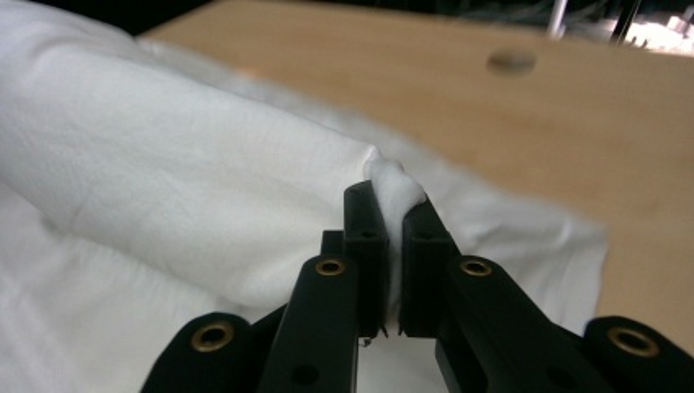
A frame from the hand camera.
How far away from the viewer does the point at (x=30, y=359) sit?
Its depth is about 19.4 cm.
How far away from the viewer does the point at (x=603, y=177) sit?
Its depth is about 25.2 cm.
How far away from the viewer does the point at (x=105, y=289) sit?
Its depth is about 22.1 cm.
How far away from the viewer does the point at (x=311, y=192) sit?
Its depth is about 12.7 cm.
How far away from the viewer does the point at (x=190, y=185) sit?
Its depth is about 14.2 cm.
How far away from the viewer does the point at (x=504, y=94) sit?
Its depth is about 34.1 cm.
